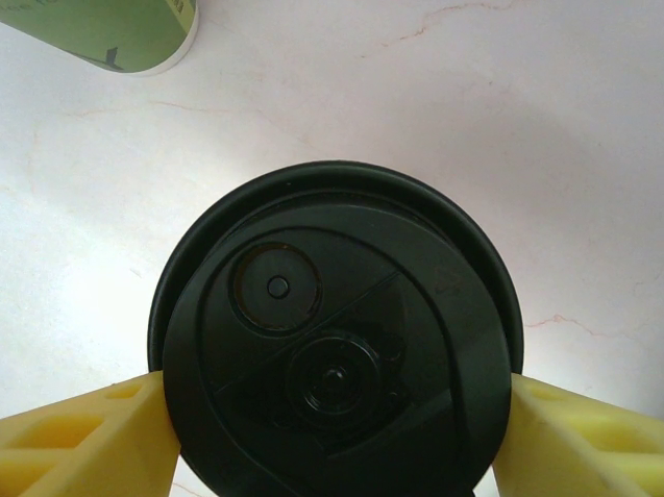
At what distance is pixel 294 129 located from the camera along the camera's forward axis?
0.21 m

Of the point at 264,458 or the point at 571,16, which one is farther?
the point at 571,16

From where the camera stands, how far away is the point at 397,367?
0.276 feet

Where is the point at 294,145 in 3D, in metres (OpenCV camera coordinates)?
(-0.019, -0.052, 0.207)

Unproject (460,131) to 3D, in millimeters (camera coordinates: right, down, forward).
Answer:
(65, -59, 208)

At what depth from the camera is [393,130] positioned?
8.16 inches

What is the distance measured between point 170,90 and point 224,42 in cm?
3.6

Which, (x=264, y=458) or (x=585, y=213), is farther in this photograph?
(x=585, y=213)

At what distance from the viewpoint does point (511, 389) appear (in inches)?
3.26

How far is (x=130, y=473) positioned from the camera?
70 millimetres

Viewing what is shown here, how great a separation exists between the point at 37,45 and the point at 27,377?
172 millimetres

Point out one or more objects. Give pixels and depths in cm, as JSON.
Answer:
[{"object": "black lid", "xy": [337, 364], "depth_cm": 8.4}]

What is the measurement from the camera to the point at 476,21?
20.4 centimetres

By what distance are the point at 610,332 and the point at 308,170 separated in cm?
20.6

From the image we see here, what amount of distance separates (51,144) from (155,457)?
19.2 cm

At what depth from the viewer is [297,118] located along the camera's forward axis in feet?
0.68

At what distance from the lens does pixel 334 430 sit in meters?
0.09
